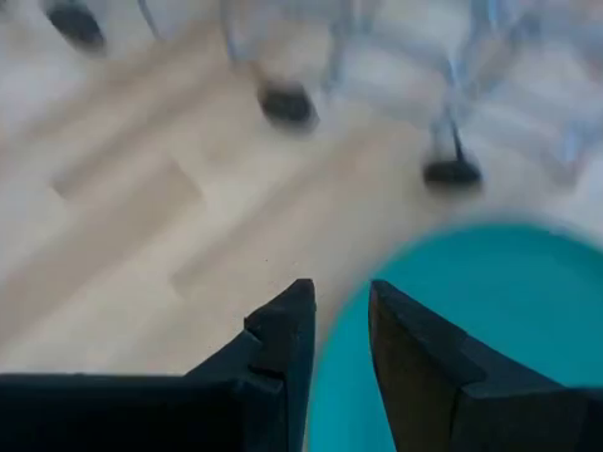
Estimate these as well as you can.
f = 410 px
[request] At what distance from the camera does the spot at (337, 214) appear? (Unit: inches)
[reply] roughly 11.9 in
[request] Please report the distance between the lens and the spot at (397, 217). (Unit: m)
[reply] roughly 0.306 m
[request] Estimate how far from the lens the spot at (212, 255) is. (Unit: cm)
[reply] roughly 28.6 cm
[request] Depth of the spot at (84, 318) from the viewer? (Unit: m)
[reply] roughly 0.266 m
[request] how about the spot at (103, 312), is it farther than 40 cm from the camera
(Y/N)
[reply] N
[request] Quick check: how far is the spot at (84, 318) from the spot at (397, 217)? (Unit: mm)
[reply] roughly 230 mm
